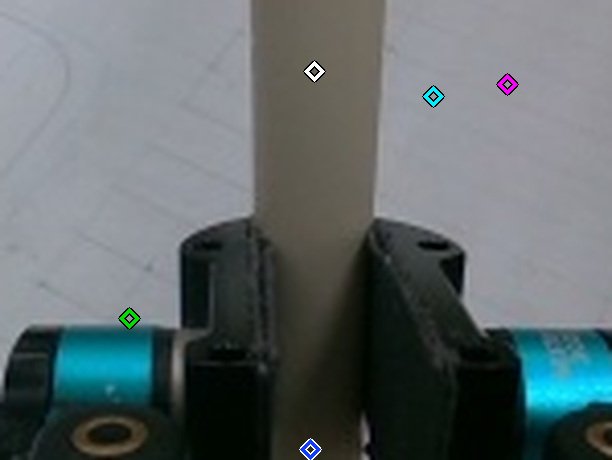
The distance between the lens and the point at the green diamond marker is 9.6 inches.
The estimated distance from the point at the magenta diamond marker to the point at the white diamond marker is 9.5 inches.
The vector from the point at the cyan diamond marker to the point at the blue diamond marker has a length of 8.7 inches.
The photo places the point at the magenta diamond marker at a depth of 12.3 inches.
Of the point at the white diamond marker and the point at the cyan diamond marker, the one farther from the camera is the point at the cyan diamond marker.
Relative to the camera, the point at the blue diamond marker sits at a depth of 3.8 inches.
